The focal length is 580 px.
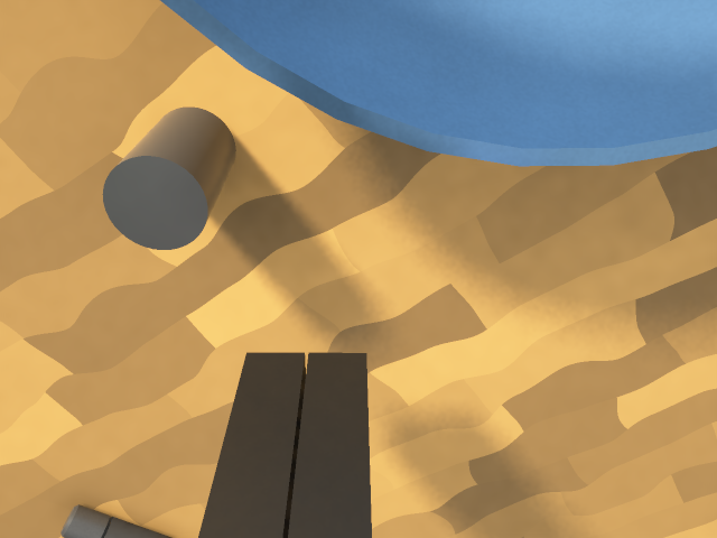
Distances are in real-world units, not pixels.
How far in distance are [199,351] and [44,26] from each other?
8.8 centimetres

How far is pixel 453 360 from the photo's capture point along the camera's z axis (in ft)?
0.548

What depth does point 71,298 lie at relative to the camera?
15.4 centimetres

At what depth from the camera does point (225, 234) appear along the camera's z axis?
0.475 feet

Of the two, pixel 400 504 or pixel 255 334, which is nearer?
pixel 255 334

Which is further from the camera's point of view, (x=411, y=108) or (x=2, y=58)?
(x=2, y=58)

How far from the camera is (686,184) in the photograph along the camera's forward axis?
14.0cm

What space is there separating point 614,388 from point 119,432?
15.3 cm

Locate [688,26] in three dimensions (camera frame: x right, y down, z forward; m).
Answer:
(0.057, -0.042, 0.100)

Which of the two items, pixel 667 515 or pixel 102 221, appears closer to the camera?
pixel 102 221

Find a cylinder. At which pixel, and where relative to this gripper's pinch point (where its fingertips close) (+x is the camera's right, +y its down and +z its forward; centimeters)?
(170, 179), offset (-2.2, -4.0, -2.7)

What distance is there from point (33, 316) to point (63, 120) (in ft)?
0.190

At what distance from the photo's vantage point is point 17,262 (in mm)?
148

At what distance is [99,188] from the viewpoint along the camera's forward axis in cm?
13.8

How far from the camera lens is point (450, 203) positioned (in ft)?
0.464

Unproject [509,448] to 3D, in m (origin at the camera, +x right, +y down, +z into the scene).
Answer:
(0.049, 0.058, 0.186)

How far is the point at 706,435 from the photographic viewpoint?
185 mm

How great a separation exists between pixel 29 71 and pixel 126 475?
0.423 feet
